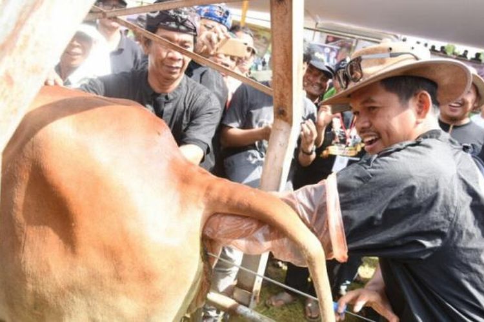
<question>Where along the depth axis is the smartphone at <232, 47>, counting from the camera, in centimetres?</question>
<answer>315.2 cm.</answer>
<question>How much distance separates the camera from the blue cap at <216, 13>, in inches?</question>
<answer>133.0 in.</answer>
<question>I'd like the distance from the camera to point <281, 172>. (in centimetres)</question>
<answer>210.1 cm.</answer>
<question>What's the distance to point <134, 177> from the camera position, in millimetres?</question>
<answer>1768 mm.</answer>
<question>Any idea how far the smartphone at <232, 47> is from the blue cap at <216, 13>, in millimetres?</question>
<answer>320 mm.</answer>
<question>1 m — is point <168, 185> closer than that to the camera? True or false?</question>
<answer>False.</answer>
